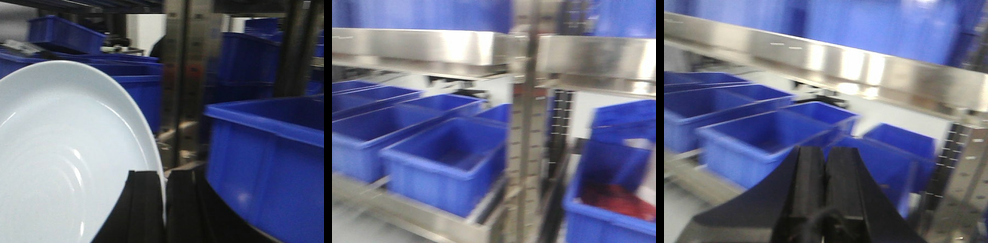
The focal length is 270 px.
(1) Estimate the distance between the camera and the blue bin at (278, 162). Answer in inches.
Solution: about 13.9 in
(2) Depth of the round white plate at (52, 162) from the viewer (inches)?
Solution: about 8.0 in
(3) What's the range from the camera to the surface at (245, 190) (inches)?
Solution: about 15.9 in
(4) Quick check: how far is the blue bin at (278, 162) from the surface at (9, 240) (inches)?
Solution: about 12.0 in
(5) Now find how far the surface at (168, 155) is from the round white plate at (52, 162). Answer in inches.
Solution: about 17.2 in
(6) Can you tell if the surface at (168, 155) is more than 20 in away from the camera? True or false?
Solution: true
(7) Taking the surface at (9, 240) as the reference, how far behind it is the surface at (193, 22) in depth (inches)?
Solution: about 13.0 in
